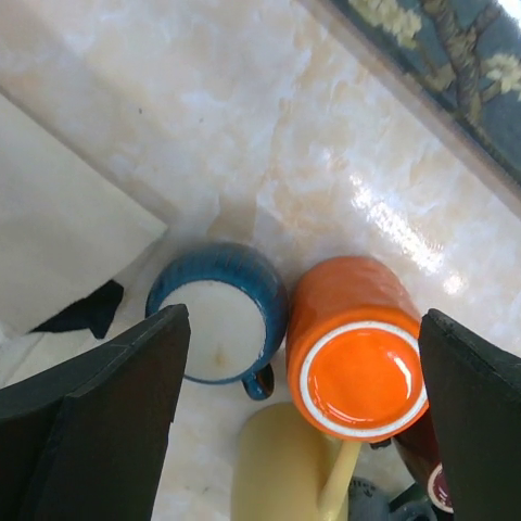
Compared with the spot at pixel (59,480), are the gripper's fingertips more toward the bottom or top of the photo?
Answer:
The gripper's fingertips are closer to the top edge than the spot at pixel (59,480).
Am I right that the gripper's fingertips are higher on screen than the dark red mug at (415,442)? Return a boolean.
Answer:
True.
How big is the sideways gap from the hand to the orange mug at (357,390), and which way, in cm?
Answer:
Probably 3.1cm to the right.
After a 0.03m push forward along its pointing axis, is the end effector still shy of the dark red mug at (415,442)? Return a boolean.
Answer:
false
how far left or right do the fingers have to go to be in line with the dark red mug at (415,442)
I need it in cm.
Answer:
Around 7.1cm to the right.
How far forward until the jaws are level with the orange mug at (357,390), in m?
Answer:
It's 0.027m.
